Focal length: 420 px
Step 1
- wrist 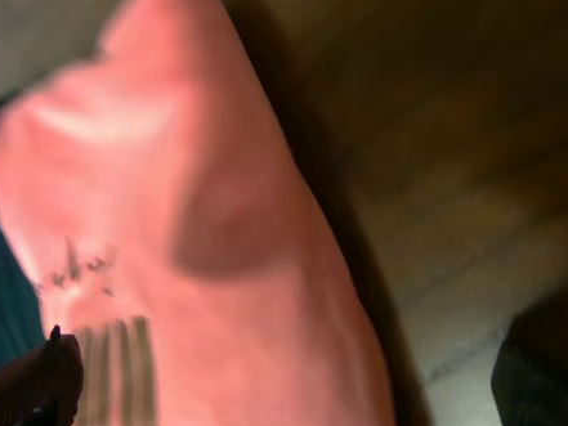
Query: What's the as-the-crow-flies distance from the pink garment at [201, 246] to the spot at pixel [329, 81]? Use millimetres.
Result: 56
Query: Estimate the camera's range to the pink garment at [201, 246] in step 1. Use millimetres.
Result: 110
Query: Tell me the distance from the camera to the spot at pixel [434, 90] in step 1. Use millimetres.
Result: 95
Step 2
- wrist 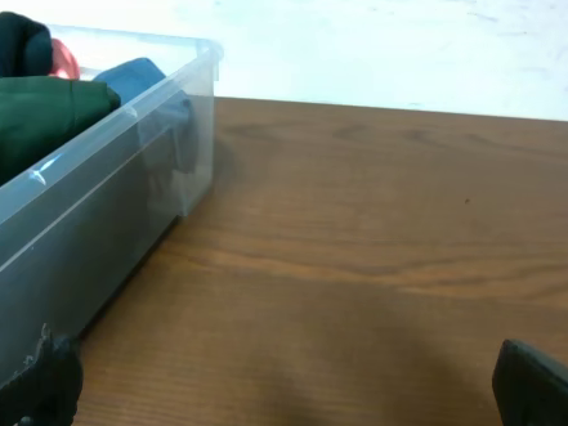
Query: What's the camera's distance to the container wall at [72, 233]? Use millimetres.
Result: 242
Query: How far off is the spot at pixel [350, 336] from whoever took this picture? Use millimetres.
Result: 286
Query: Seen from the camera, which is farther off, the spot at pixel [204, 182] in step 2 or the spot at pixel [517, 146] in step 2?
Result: spot at pixel [517, 146] in step 2
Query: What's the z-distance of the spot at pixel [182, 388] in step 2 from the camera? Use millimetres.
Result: 255
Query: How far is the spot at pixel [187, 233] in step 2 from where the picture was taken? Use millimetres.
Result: 371
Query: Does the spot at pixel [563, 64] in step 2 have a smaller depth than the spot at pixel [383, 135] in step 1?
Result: No
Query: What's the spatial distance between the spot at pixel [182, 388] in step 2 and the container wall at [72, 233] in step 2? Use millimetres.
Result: 114
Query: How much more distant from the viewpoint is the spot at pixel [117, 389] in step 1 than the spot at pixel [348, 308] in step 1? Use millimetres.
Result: 23
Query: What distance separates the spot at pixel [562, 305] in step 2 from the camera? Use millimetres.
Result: 306
